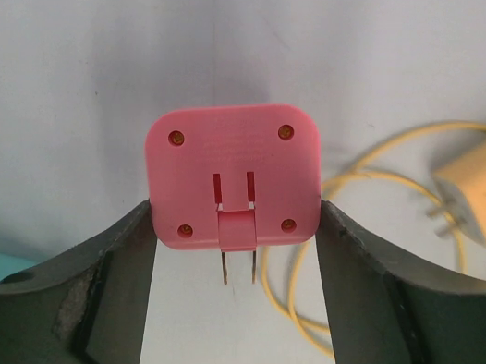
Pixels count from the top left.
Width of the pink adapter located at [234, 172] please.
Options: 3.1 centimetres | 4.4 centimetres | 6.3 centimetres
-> 6.3 centimetres
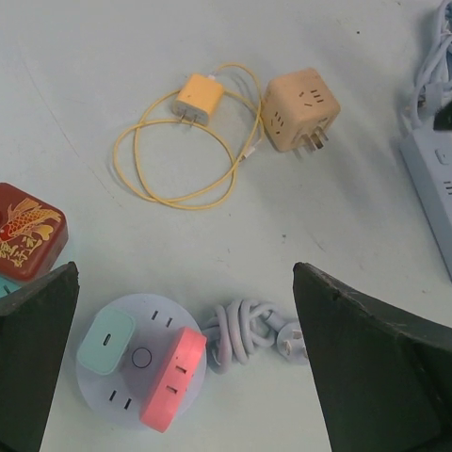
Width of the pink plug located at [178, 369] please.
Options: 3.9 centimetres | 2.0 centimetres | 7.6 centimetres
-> 2.0 centimetres
